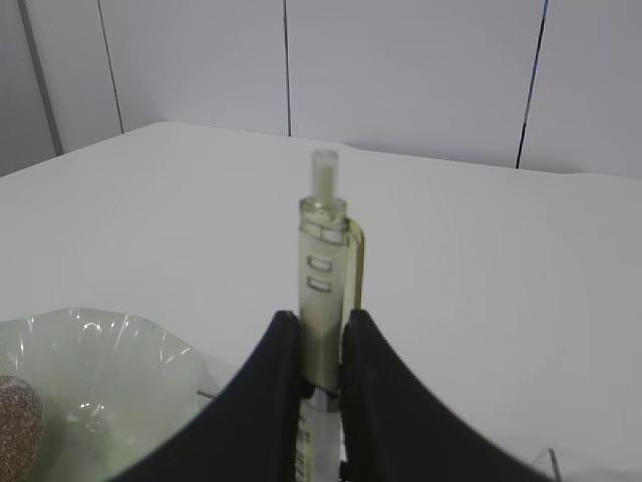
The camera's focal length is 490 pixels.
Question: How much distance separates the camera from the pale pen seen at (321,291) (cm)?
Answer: About 11.1 centimetres

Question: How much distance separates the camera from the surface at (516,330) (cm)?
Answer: About 40.5 centimetres

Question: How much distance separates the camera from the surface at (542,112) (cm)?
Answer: About 73.0 centimetres

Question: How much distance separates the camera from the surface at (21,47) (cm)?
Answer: About 98.7 centimetres

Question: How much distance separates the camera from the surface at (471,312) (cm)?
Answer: About 42.6 centimetres

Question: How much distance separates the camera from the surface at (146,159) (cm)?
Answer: About 79.5 centimetres

